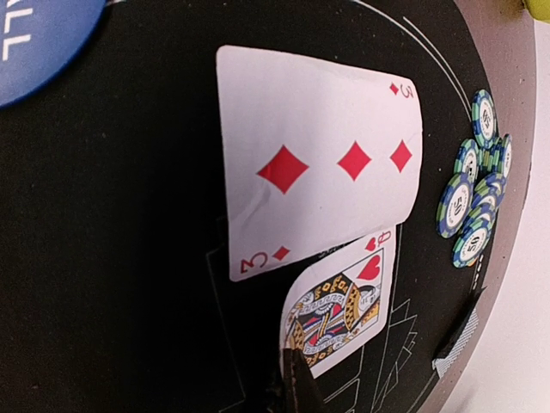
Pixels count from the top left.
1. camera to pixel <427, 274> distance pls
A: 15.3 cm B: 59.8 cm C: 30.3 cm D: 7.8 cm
A
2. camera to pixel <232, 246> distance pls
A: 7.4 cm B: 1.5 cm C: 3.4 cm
A
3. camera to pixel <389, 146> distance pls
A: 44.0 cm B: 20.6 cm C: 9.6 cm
C
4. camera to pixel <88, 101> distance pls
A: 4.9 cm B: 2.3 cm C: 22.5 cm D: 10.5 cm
A
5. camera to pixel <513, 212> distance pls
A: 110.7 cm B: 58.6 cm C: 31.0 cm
C
